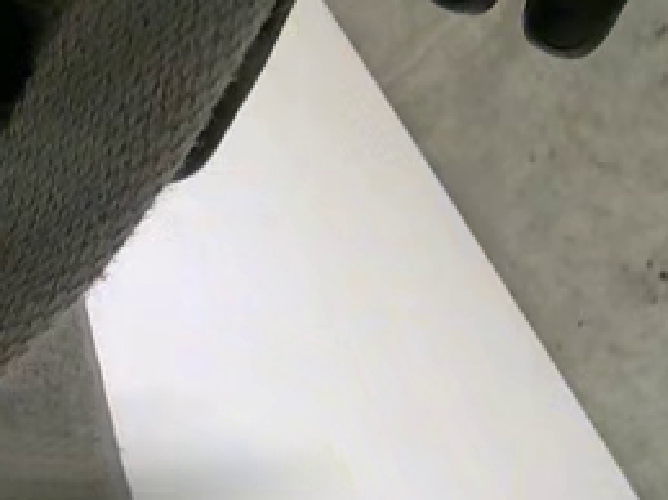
[INFO] nearer item, the spot at pixel <186, 449> vs the spot at pixel <496, 390>: spot at pixel <186, 449>
[INFO] distance the spot at pixel <576, 462> to the spot at pixel <496, 390> (inches): 2.4
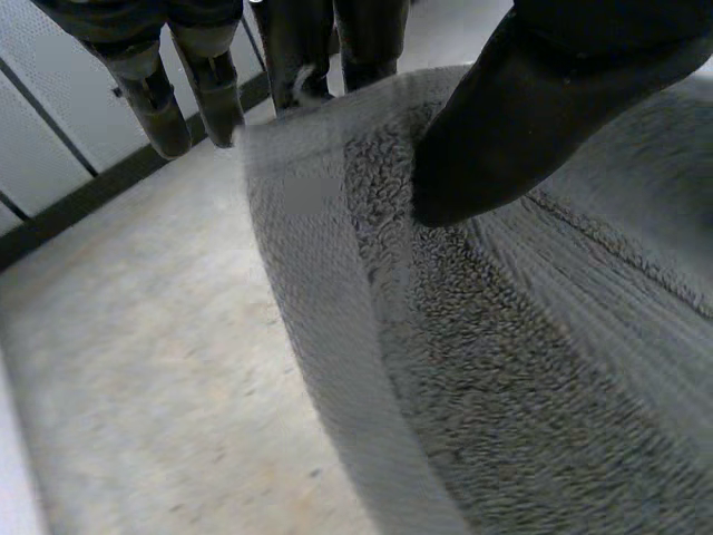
[INFO] nearer item, the spot at pixel <32, 457> vs the spot at pixel <187, 253>: spot at pixel <32, 457>
[INFO] distance the spot at pixel <457, 40> to the spot at pixel <144, 505> (inches): 53.1
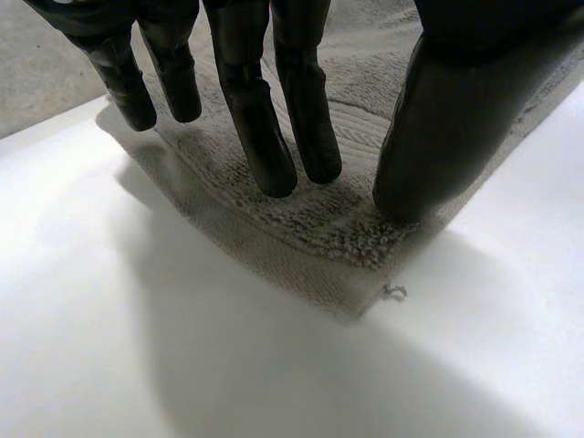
[INFO] nearer item, the spot at pixel <84, 90> vs the spot at pixel <20, 145>: spot at pixel <20, 145>
[INFO] distance the spot at pixel <79, 122> to the spot at pixel <84, 90> (inches): 4.8
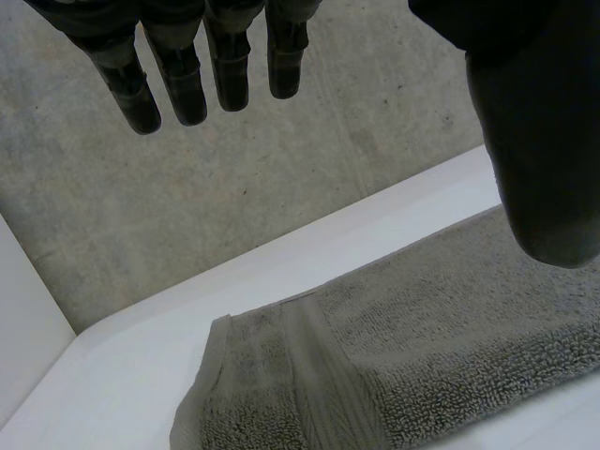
[INFO] nearer item, the spot at pixel <57, 423> vs the spot at pixel <64, 234>: spot at pixel <57, 423>
[INFO] distance the spot at pixel <139, 315> to the spot at pixel <141, 337> (inches): 4.5
